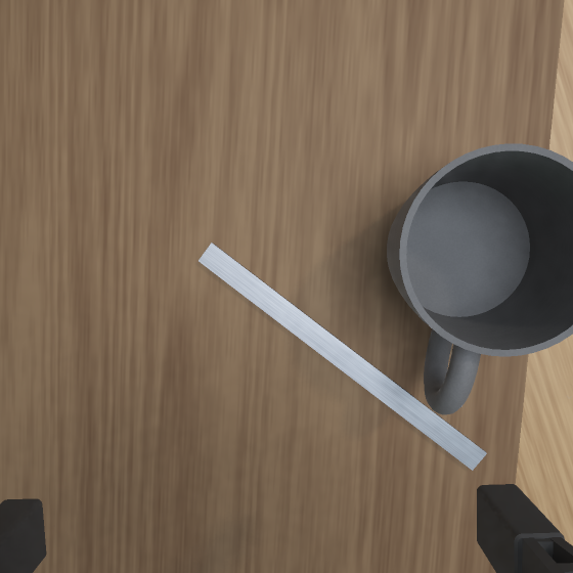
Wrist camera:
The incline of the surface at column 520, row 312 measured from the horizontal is 86°.
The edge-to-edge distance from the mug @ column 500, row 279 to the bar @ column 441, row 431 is 1.9 centimetres.
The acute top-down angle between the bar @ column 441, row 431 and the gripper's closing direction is 39°.
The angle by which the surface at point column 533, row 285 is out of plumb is 5°.
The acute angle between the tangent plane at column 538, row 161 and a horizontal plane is 89°.
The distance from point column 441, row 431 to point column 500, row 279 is 7.6 centimetres.
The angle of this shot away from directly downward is 6°.
